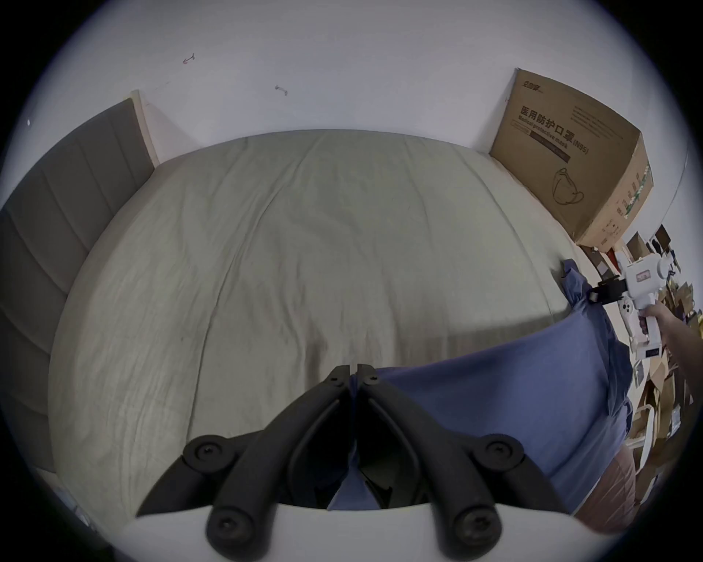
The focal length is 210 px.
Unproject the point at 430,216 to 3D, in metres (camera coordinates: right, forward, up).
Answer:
(0.139, 0.340, 0.117)

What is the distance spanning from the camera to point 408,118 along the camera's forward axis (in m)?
0.63

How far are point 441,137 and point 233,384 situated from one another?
1015mm

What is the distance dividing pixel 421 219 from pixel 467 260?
0.340 ft

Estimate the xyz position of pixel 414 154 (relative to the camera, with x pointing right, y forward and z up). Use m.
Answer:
(0.184, 0.523, 0.375)

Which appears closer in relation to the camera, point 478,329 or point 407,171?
point 478,329

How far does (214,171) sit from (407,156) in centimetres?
52.6

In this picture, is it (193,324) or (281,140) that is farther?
(281,140)

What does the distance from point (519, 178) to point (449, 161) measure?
15.71 inches

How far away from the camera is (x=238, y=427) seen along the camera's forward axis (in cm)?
14.5

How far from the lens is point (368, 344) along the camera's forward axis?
206mm

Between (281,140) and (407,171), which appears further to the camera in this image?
(281,140)

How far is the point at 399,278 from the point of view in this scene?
256 millimetres

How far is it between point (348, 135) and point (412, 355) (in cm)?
68.5

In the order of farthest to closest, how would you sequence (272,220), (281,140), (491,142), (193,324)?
(491,142)
(281,140)
(272,220)
(193,324)

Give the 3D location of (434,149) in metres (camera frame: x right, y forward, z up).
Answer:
(0.283, 0.586, 0.453)

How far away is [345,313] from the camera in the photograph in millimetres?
224

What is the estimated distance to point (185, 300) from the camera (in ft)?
0.70

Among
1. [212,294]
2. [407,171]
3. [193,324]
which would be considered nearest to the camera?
[193,324]

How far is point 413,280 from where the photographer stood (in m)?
0.26

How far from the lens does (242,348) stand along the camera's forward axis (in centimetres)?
19.1

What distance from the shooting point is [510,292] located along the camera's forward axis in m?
0.26

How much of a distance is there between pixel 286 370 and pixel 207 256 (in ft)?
0.67
